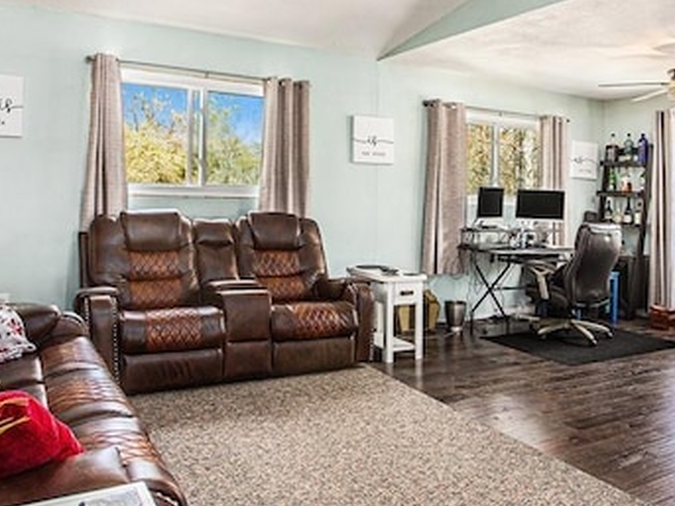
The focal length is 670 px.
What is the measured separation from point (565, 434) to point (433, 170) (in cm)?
312

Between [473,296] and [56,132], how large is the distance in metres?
3.93

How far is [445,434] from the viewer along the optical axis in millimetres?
3437

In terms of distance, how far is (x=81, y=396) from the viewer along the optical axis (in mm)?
2709

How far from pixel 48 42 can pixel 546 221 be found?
15.5ft

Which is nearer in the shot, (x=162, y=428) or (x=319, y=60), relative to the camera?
(x=162, y=428)

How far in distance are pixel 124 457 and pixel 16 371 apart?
1363 mm

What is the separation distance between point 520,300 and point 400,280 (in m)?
2.27

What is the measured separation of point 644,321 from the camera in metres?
6.61

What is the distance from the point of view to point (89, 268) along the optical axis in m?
4.56

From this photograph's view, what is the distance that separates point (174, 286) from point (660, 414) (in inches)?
124

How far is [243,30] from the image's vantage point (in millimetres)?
5121

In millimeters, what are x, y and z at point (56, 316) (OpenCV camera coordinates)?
(-1464, 319, 3717)

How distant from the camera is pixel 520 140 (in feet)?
22.4

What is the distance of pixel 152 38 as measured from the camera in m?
4.97

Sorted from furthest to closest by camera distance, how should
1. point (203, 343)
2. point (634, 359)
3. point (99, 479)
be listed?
point (634, 359), point (203, 343), point (99, 479)

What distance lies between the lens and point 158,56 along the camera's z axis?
4997mm

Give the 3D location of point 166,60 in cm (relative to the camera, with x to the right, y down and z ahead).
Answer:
(-126, -144, 503)

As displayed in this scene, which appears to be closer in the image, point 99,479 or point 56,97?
point 99,479

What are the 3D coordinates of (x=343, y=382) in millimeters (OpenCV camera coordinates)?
(50, 822, 4409)

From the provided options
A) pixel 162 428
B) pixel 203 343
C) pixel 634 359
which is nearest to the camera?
pixel 162 428

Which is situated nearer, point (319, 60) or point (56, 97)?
point (56, 97)

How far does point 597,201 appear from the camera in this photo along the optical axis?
7360 millimetres
